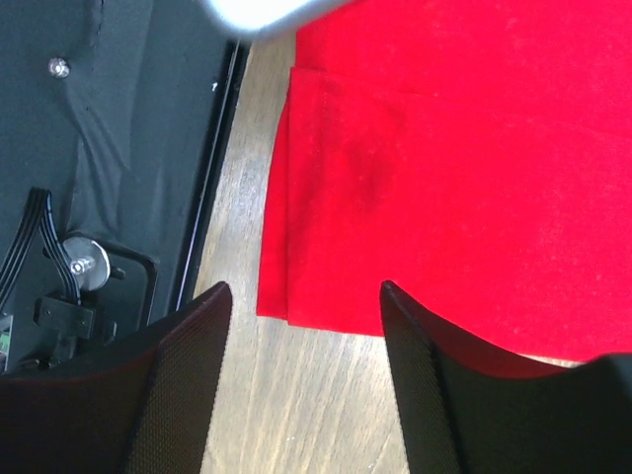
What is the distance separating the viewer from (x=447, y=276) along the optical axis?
196 mm

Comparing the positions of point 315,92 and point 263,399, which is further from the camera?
point 263,399

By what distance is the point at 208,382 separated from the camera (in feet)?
0.399

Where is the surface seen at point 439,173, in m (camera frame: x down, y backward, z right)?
(-0.032, -0.186, 0.058)

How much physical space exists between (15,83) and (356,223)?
18.3 centimetres

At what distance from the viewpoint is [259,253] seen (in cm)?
20.3

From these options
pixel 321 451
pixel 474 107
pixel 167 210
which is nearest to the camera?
pixel 474 107

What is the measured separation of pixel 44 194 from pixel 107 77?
0.228 ft

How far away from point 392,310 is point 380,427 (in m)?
0.123

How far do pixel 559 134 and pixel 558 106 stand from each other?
0.043 feet

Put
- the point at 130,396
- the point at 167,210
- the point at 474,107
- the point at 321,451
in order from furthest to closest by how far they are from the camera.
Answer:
the point at 321,451
the point at 167,210
the point at 474,107
the point at 130,396

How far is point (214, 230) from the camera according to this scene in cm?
20.2

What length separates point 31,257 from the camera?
0.205 meters

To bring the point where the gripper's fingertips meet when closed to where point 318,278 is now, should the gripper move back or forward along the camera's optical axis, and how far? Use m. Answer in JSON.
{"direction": "forward", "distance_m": 0.051}

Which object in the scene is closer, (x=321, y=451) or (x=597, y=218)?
(x=597, y=218)

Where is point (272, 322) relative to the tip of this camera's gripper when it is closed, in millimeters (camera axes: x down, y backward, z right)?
(25, -61, -19)

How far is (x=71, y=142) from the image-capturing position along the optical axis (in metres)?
0.195

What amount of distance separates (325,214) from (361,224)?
0.062 feet

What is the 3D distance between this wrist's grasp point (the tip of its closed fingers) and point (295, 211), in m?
0.057

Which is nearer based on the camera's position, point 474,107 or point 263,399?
point 474,107

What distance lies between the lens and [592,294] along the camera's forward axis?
0.633 ft

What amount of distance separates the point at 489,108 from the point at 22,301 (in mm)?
263

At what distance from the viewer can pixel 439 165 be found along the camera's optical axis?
185 mm

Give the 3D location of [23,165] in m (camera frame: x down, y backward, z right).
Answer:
(-0.038, -0.198, -0.153)

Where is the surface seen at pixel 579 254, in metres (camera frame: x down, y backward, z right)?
(0.008, -0.189, 0.128)

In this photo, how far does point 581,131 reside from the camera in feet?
0.585

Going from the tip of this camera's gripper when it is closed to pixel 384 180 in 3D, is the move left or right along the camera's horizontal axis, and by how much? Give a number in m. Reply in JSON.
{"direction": "right", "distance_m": 0.038}
